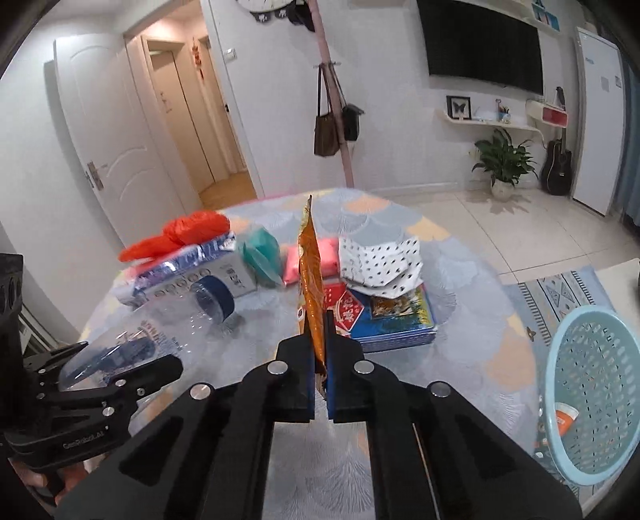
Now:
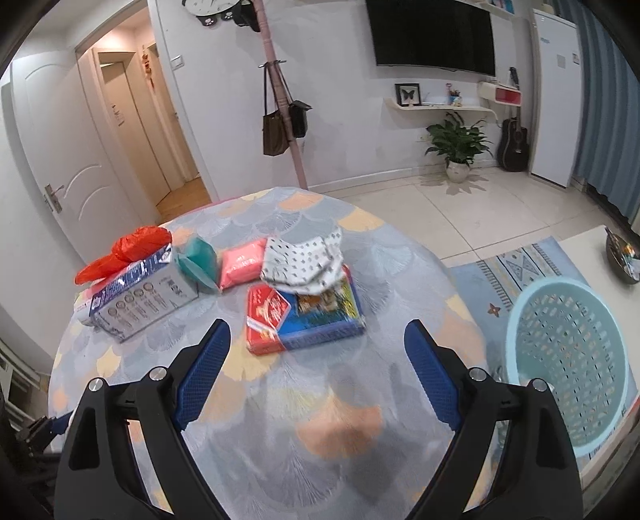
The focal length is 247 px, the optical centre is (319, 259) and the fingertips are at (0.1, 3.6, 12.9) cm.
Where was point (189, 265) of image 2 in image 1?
[254, 256]
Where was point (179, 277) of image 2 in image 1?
[241, 267]
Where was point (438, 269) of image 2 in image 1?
[499, 286]
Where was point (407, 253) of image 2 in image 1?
[473, 267]
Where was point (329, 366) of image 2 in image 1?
[399, 372]
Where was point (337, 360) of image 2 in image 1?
[406, 367]
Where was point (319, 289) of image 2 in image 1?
[396, 294]
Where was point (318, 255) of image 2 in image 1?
[395, 260]
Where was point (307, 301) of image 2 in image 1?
[381, 305]
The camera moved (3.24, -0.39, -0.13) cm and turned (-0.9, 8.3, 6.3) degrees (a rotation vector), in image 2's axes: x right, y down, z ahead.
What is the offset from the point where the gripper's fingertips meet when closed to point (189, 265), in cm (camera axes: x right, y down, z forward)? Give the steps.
Same point in image 1: (254, 256)
Lens distortion: too large to triangulate
Depth by eye ~ 20.6 cm
Right of the camera ~ -12.1 cm
Down from the camera ~ 0.5 cm
Offset = (right, down, depth) - fingertips = (-12.1, 0.5, 20.6) - (0.1, 3.6, 12.9) = (-12.2, -3.1, 7.7) cm
Between the fingers? no
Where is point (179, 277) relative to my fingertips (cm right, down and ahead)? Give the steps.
Same point in image 1: (241, 267)
Lens distortion: too large to triangulate
Depth by eye ~ 21.1 cm
Right of the camera ~ -13.5 cm
Down from the camera ~ 1.7 cm
Offset = (right, down, depth) - fingertips = (-13.5, 1.7, 21.1) - (0.1, 3.6, 12.9) = (-13.6, -1.9, 8.2) cm
Between the fingers? no
